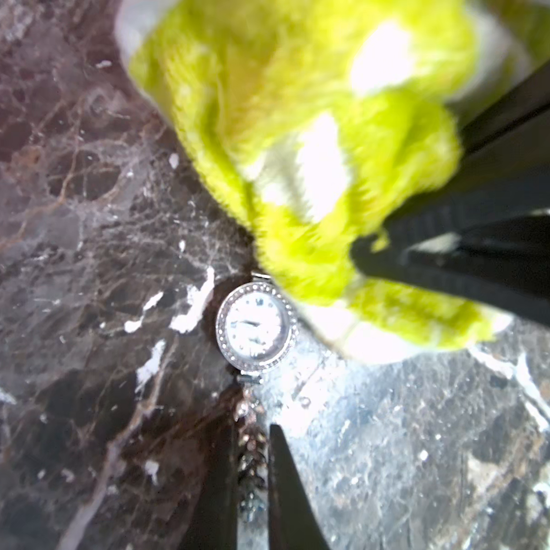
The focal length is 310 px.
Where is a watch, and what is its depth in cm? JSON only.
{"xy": [255, 325], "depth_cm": 9.9}
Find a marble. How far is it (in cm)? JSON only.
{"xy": [17, 209], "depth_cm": 8.9}
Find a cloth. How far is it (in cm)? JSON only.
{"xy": [313, 100], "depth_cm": 5.9}
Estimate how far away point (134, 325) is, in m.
0.094
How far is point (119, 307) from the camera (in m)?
0.093
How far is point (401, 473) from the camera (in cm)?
11.1
